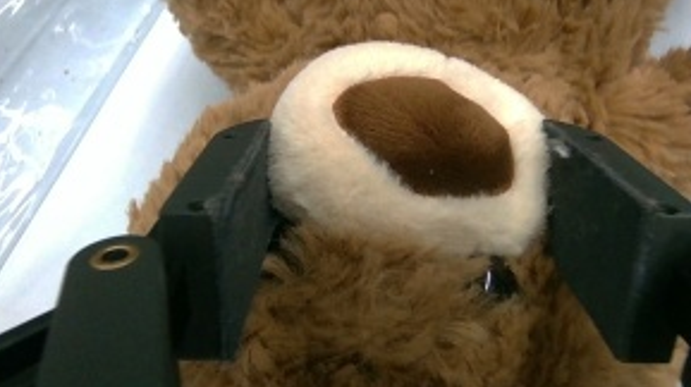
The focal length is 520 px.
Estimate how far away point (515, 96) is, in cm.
11.9
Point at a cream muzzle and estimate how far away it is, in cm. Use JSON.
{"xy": [410, 144], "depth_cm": 9.9}
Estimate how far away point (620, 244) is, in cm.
7.6
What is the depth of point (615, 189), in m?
0.08
